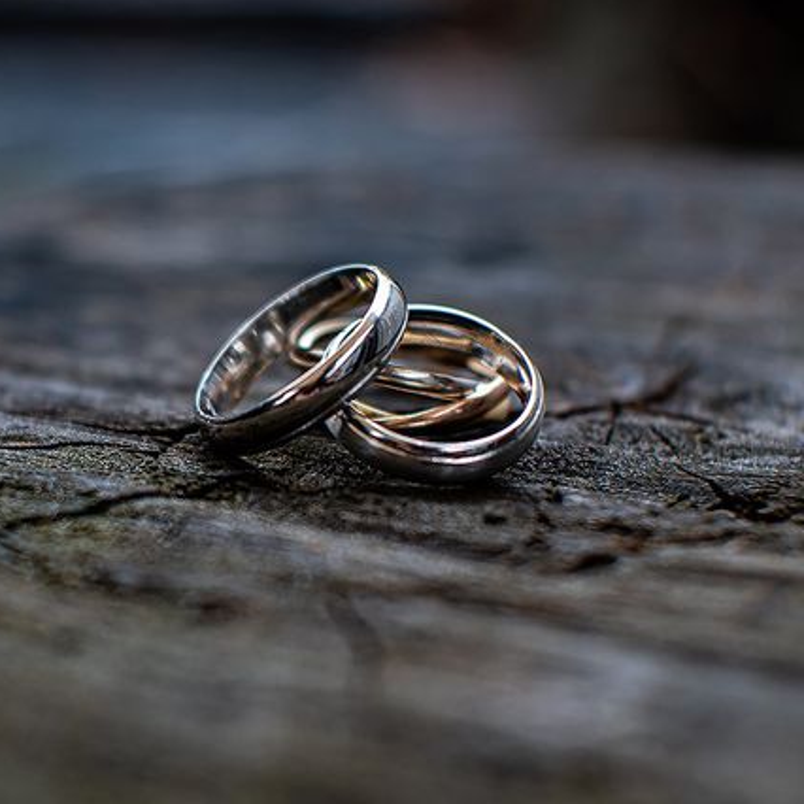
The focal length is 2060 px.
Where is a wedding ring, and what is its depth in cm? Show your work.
Location: (457, 452)
Opposite edges: (368, 461), (529, 357)
Size in the image = sqrt((529 - 368)**2 + (461 - 357)**2) = 192 px
Actual size ~ 1.8 cm
Distance = focal length * actual size / size in the image = 2060 * 1.8 / 192 = 19.3 cm
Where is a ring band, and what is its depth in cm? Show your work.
Location: (318, 376)
Opposite edges: (206, 431), (395, 284)
Size in the image = sqrt((395 - 206)**2 + (431 - 284)**2) = 239 px
Actual size ~ 2.3 cm
Distance = focal length * actual size / size in the image = 2060 * 2.3 / 239 = 19.8 cm
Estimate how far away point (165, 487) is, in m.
0.186
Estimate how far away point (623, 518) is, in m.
0.179
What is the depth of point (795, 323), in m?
0.242
